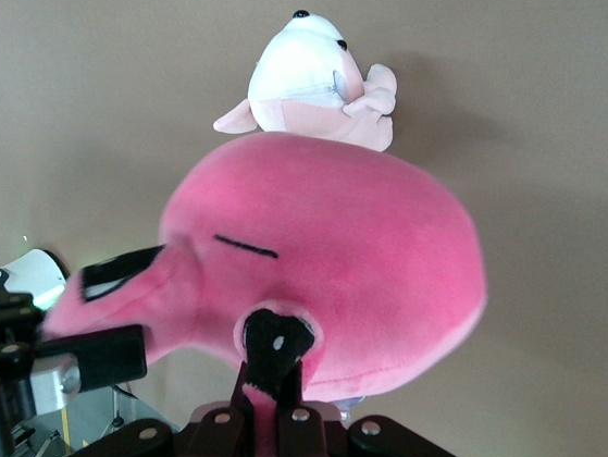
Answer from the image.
Question: Tell me if the point at (289, 35) is farther away than the point at (224, 363).
Answer: no

Question: Tell me if the point at (71, 3) is farther away than the point at (112, 300).
Answer: yes

Question: Tell me if the point at (377, 437) is farther away than the point at (61, 301).
Answer: no

